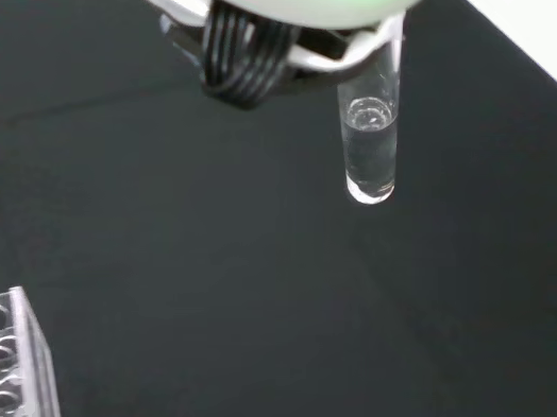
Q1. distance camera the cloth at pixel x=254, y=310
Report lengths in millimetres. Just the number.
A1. 432

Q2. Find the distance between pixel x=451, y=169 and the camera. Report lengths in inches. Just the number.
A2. 21.1

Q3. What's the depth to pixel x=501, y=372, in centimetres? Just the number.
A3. 42.3

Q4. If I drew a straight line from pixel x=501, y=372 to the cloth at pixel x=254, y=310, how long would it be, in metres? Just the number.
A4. 0.165

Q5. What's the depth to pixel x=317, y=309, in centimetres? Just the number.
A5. 43.8

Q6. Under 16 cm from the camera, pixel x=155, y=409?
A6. no

